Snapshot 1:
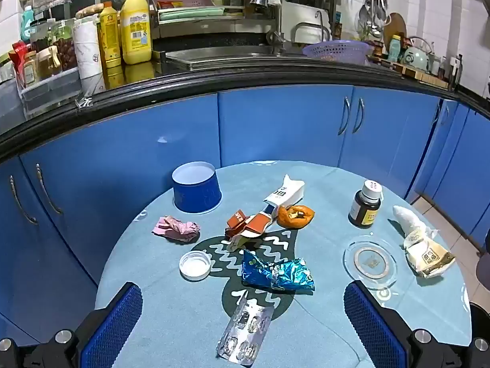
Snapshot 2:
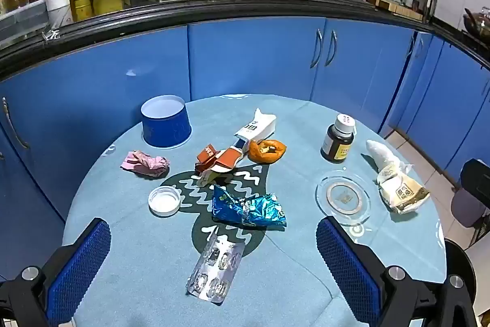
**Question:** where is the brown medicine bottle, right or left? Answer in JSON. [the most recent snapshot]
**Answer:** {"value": "right"}

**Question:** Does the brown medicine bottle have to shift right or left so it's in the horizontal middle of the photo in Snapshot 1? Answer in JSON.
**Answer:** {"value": "left"}

